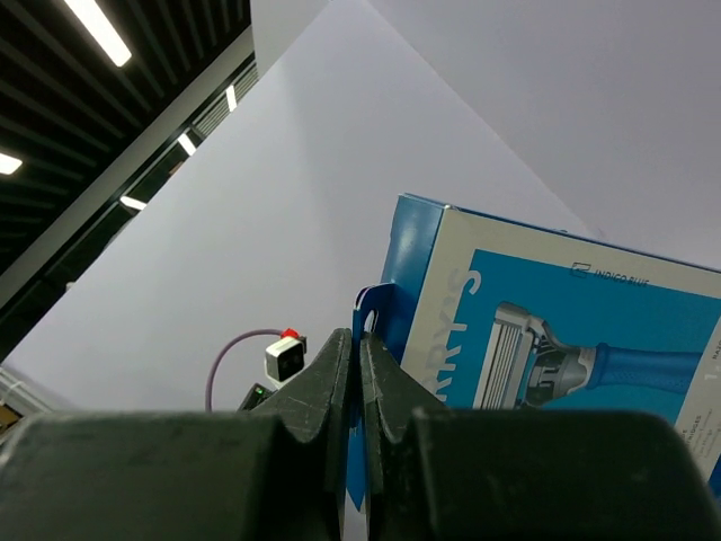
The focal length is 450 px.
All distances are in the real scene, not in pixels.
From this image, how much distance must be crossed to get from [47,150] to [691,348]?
3.212 m

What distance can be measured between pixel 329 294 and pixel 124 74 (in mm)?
2591

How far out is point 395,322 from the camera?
0.145 metres

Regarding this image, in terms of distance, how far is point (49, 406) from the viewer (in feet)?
2.637

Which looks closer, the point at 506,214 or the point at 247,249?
the point at 247,249

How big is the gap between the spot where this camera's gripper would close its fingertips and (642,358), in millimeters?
119

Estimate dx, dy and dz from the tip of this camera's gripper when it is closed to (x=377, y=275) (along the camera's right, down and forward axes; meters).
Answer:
(0.044, -0.005, 0.781)

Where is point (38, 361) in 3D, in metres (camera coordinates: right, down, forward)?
(-0.581, 0.168, 0.798)

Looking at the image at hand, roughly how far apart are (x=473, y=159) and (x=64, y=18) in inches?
83.26

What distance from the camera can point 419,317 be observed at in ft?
0.454

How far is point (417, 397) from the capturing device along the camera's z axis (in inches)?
3.30

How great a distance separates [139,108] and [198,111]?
534 millimetres

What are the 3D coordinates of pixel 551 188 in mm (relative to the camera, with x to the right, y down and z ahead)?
(443, -184, 1012)

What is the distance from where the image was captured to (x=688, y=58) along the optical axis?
543 mm

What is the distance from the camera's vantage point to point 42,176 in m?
2.743

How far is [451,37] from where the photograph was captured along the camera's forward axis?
2.718 ft

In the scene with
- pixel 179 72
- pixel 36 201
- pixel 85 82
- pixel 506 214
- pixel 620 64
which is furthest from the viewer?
pixel 179 72

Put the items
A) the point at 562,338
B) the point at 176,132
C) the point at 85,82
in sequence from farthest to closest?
the point at 176,132 → the point at 85,82 → the point at 562,338

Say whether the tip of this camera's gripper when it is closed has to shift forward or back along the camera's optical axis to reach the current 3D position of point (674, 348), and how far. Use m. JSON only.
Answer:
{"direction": "forward", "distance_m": 0.027}

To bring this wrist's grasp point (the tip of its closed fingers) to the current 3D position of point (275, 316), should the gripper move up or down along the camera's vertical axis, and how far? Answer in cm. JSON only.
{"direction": "down", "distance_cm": 7.5}

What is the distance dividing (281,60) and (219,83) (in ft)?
9.986

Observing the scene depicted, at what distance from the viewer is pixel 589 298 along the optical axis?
0.516 feet

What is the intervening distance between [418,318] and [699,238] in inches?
35.31

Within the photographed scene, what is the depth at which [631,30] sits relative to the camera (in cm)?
56.7

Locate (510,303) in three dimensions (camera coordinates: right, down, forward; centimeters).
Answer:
(5.1, 1.2, 14.8)

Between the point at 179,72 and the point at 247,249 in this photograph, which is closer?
the point at 247,249

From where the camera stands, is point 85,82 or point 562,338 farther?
point 85,82
